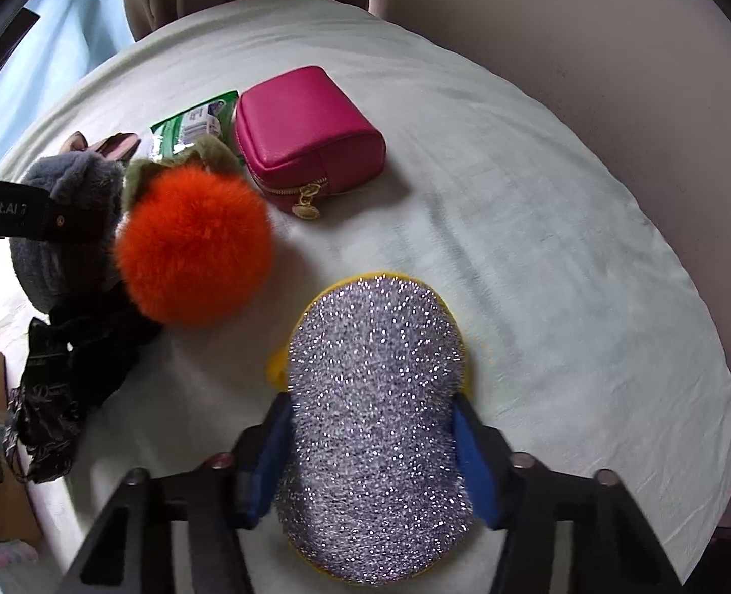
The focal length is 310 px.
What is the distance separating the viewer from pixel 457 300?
137 mm

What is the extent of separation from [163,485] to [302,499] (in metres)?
0.048

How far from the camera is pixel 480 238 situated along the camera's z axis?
15.2cm

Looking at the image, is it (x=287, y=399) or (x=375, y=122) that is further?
(x=375, y=122)

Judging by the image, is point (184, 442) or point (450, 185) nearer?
point (184, 442)

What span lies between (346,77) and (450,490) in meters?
0.297

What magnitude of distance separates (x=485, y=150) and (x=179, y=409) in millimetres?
234

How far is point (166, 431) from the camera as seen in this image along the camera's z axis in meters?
0.113

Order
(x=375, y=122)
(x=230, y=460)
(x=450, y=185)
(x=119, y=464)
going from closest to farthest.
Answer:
(x=230, y=460) → (x=119, y=464) → (x=450, y=185) → (x=375, y=122)

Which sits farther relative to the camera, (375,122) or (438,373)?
(375,122)

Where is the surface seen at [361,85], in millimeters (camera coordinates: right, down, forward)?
(-3, -178, 216)

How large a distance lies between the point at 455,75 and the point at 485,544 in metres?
0.344

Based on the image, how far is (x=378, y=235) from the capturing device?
152mm

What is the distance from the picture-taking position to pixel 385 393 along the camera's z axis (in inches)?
3.84

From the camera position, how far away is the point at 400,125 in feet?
0.625

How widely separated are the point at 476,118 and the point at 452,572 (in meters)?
0.280

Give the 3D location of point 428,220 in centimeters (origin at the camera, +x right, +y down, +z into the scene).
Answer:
(3.2, -4.0, 15.6)

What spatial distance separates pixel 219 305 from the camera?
0.110 metres

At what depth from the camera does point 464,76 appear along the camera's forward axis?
22.8 centimetres

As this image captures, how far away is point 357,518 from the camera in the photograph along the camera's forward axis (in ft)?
0.268

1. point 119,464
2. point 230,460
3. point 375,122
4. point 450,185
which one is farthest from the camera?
point 375,122

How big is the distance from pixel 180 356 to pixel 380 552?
0.121 meters

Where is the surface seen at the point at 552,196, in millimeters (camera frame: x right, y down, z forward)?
(121, -68, 169)
